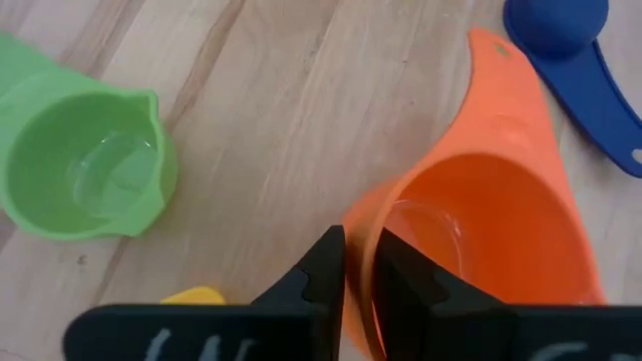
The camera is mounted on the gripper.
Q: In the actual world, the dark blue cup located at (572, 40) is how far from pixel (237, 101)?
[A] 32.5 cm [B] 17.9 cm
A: [B] 17.9 cm
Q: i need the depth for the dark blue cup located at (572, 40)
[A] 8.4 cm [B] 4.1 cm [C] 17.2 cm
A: [C] 17.2 cm
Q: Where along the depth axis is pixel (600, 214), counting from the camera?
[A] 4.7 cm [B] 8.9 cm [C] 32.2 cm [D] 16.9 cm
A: [D] 16.9 cm
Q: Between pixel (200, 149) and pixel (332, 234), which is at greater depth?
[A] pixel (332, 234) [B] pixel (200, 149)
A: [B] pixel (200, 149)
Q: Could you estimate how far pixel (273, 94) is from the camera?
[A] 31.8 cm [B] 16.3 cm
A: [B] 16.3 cm
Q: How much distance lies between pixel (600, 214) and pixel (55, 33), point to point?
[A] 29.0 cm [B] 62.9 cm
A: [A] 29.0 cm
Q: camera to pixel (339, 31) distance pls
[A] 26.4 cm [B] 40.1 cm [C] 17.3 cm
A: [C] 17.3 cm
